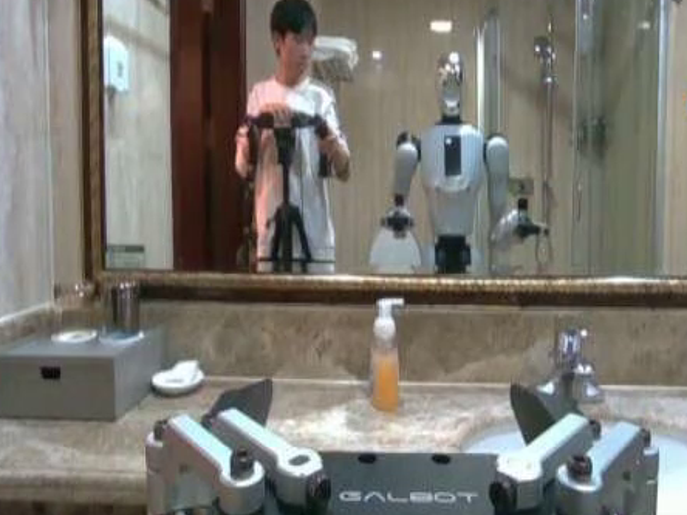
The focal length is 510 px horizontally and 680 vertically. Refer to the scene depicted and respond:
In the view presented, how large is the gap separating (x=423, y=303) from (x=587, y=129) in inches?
74.85

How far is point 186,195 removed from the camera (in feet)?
7.563

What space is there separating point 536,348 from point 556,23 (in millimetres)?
1915

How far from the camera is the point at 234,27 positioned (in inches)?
88.23

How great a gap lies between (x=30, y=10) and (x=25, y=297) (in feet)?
1.494

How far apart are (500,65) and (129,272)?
6.553 ft

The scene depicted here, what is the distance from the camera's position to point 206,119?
227.7 centimetres

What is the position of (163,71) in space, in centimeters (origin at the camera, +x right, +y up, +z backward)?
(-57.7, 44.6, -160.6)

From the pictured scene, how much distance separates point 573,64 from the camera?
2.552 metres

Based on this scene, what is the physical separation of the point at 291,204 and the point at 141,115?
0.724 meters

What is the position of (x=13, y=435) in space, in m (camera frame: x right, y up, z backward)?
(-0.562, -0.226, -0.883)

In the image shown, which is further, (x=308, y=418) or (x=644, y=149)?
(x=644, y=149)

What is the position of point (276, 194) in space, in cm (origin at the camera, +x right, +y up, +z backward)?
(-28.1, 19.8, -207.6)

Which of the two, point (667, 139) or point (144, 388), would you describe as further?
point (667, 139)

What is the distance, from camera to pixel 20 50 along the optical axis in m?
1.038

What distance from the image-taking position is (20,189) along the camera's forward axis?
42.15 inches

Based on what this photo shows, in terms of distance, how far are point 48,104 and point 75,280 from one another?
0.304 m

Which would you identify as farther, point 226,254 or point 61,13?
point 226,254

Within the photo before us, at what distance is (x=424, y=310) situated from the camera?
1063mm

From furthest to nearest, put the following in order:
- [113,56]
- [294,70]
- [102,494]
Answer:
[294,70], [113,56], [102,494]

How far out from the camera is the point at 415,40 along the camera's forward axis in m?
2.522

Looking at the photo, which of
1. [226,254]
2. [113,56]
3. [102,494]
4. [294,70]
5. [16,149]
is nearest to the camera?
[102,494]

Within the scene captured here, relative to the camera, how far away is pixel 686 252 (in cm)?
235.7
